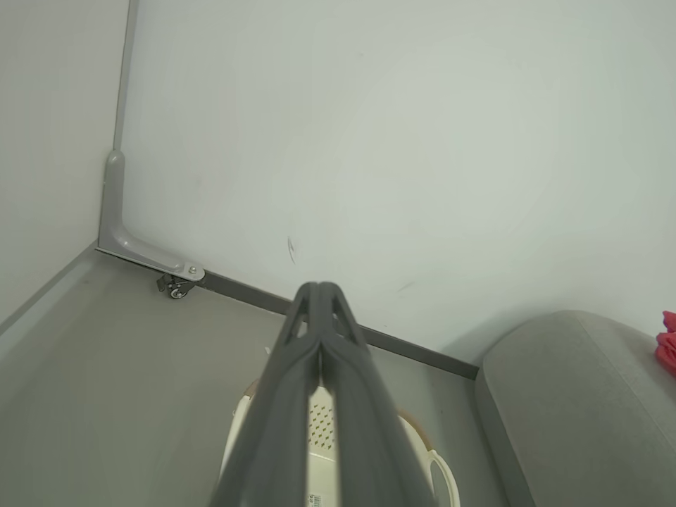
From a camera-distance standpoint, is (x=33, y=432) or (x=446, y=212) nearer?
(x=33, y=432)

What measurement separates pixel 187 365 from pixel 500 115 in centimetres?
65.5

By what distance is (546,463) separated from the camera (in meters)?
0.558

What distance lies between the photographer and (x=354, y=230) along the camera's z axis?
653 mm

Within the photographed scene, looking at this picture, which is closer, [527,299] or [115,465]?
[115,465]

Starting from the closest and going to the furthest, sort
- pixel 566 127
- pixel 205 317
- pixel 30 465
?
pixel 30 465 < pixel 566 127 < pixel 205 317

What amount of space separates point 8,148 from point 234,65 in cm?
30.0

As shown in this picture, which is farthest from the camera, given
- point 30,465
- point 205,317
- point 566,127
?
point 205,317

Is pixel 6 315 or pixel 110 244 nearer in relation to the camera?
pixel 6 315

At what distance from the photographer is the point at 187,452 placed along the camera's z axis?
0.487 metres

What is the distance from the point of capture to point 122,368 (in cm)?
53.5

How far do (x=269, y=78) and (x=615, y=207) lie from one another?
2.078 ft

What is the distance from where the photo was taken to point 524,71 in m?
0.493

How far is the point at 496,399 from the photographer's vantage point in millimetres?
703

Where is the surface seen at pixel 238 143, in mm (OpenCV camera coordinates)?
(-163, -182, 557)

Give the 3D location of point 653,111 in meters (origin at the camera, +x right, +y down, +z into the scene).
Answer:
(0.492, -0.220, 0.519)

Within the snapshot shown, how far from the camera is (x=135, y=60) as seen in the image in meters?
0.479

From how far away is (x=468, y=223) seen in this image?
0.641 metres

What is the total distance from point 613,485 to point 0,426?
81.7cm

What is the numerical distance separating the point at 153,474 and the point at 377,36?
67.0 centimetres

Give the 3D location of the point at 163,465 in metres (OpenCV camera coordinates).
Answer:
(-0.238, 0.290, 0.461)

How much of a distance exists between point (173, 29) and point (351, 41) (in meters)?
0.252

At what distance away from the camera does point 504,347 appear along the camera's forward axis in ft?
2.412
